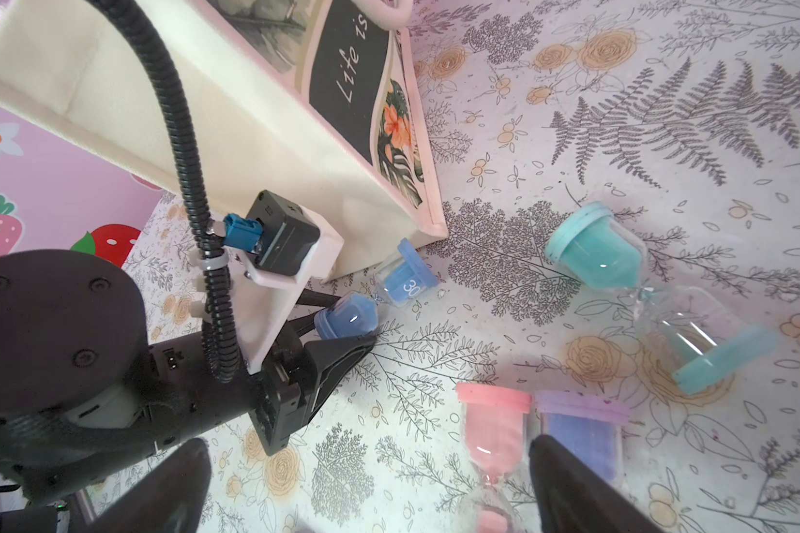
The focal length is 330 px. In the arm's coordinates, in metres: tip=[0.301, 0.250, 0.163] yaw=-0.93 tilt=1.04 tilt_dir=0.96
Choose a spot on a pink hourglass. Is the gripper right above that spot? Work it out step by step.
Pink hourglass: at (492, 431)
Where the gripper would land: (469, 461)
Gap right in the image ≈ 0.017 m
Gap up in the image ≈ 0.013 m
Image right, in the arm's axes = (cos(yaw), sin(yaw)) = (cos(-0.93), sin(-0.93)) = (0.598, -0.802)
Image up, in the arm's axes = (-sin(yaw), cos(yaw)) = (0.802, 0.598)
Move = gap right × image right + gap up × image up = 0.017 × (0.598, -0.802) + 0.013 × (0.802, 0.598) = (0.021, -0.006) m
Goal = tip + move = (0.301, 0.250) + (0.021, -0.006) = (0.322, 0.244) m
Length of the move = √(0.021² + (-0.006)²) = 0.022 m
Lined up (within 0.02 m)? 0.022 ≥ 0.02, so no
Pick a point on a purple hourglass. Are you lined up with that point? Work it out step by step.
Purple hourglass: at (581, 431)
Where the gripper would land: (469, 461)
Gap right in the image ≈ 0.060 m
Gap up in the image ≈ 0.012 m
Image right, in the arm's axes = (cos(yaw), sin(yaw)) = (cos(-0.93), sin(-0.93)) = (0.598, -0.802)
Image up, in the arm's axes = (-sin(yaw), cos(yaw)) = (0.802, 0.598)
Move = gap right × image right + gap up × image up = 0.060 × (0.598, -0.802) + 0.012 × (0.802, 0.598) = (0.046, -0.041) m
Goal = tip + move = (0.301, 0.250) + (0.046, -0.041) = (0.347, 0.209) m
Length of the move = √(0.046² + (-0.041)²) = 0.062 m
Lined up (within 0.02 m)? 0.062 ≥ 0.02, so no
